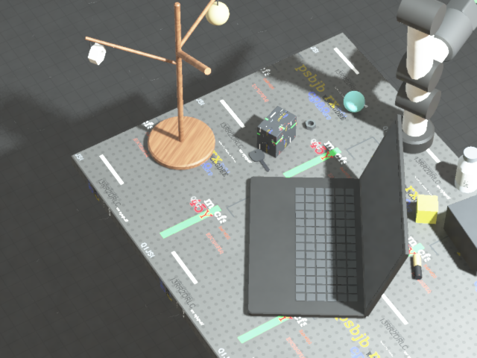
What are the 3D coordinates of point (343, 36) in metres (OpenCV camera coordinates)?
(0.218, -0.297, 3.365)

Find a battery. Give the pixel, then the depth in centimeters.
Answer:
(417, 266), 297.2 centimeters

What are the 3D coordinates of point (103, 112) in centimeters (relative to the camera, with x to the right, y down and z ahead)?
(-36.5, -18.0, 435.7)

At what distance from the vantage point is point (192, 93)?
440.2 centimetres

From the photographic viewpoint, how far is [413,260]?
2.987 meters

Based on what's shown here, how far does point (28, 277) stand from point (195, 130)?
0.996m

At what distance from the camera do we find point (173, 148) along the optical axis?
3149mm

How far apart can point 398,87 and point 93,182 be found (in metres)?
1.515

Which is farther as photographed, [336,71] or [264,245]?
[336,71]

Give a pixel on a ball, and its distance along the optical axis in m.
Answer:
(218, 13), 3.063 m

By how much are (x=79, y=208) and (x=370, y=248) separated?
136.0cm

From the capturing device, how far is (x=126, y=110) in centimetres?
436.2

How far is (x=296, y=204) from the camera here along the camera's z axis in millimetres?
3064

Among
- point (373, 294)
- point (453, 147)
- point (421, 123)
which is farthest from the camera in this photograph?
point (453, 147)

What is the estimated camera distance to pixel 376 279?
9.459 ft

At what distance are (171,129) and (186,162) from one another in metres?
0.090

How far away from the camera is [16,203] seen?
163.58 inches

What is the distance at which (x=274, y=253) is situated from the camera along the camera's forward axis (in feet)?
9.817

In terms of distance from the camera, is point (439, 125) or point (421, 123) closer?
point (421, 123)
